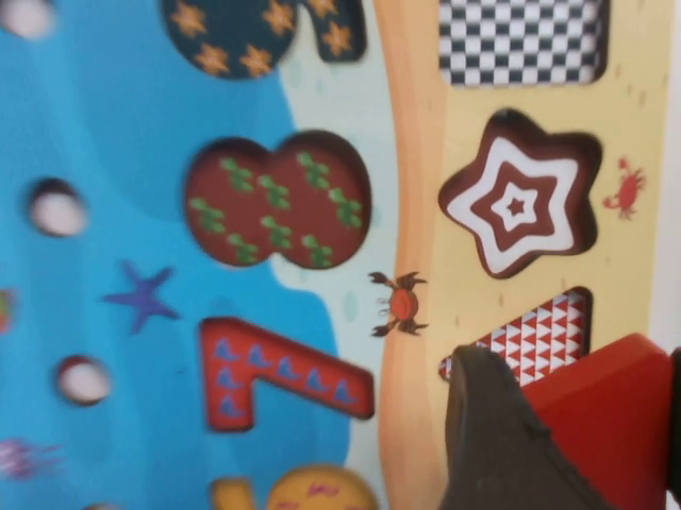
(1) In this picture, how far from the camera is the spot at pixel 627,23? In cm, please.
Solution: I'd estimate 12.8 cm.
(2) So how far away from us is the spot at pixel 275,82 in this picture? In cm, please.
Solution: Estimated at 12.8 cm.
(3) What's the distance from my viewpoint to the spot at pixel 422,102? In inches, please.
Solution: Roughly 5.1 in from the viewpoint.
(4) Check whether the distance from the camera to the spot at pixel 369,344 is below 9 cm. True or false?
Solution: False.
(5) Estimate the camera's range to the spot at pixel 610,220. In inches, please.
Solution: Approximately 5.4 in.
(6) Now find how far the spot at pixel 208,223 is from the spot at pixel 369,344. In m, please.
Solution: It comes to 0.043 m.
